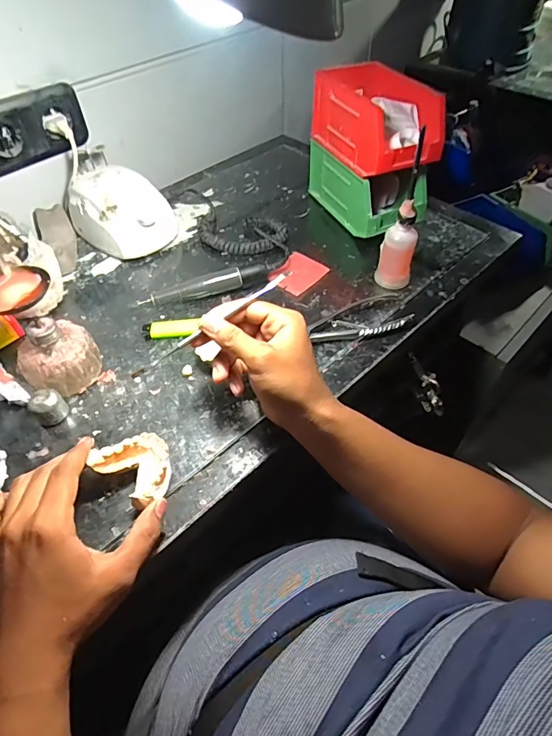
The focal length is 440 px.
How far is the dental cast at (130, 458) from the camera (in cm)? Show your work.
Edge pixels: (86, 466), (171, 466)
Actual size ≈ 7.4 cm
Size in the image = 171 - 86 = 85 px
Depth = focal length * actual size / size in the image = 440 * 7.4 / 85 = 38.3 cm
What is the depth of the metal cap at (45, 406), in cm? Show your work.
Edge pixels: (35, 391), (62, 423)
Actual size ≈ 4.2 cm
Size in the image = sqrt((62 - 35)^2 + (423 - 391)^2) = 42 px
Depth = focal length * actual size / size in the image = 440 * 4.2 / 42 = 44.0 cm
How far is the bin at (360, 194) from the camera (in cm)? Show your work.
Edge pixels: (308, 179), (426, 209)
Actual size ≈ 18.0 cm
Size in the image = sqrt((426 - 308)^2 + (209 - 179)^2) = 122 px
Depth = focal length * actual size / size in the image = 440 * 18.0 / 122 = 64.9 cm
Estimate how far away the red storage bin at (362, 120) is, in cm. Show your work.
Edge pixels: (311, 119), (445, 119)
Actual size ≈ 18.0 cm
Size in the image = 445 - 311 = 134 px
Depth = focal length * actual size / size in the image = 440 * 18.0 / 134 = 59.1 cm
